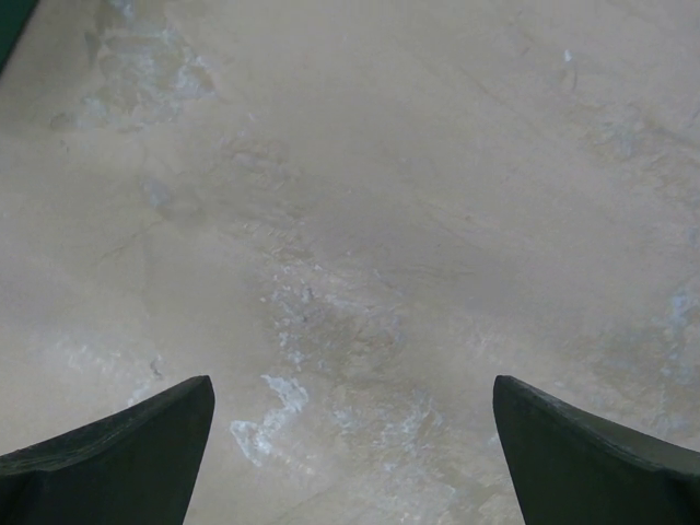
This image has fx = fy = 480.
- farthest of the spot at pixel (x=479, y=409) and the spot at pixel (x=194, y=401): spot at pixel (x=479, y=409)
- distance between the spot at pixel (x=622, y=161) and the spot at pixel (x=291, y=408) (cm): 26.1
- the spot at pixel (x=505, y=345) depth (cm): 29.4
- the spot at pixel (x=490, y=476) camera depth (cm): 29.2
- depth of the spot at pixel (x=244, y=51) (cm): 31.5
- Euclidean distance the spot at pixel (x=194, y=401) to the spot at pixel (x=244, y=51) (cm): 25.9
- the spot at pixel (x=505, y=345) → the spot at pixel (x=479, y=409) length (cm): 4.4
